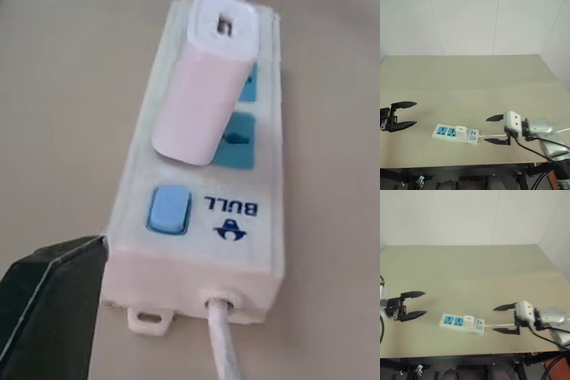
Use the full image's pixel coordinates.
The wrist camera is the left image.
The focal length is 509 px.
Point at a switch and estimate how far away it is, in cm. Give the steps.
Pixel: (170, 209)
Edges: (151, 206), (189, 212)
Apparent size = sqrt((189 - 151)^2 + (212 - 206)^2) = 38 px
Actual size ≈ 1.3 cm
Distance from the camera = focal length * actual size / apparent size = 509 * 1.3 / 38 = 17.4 cm
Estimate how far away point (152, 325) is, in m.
0.180
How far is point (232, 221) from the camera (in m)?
0.172
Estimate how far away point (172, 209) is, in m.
0.166
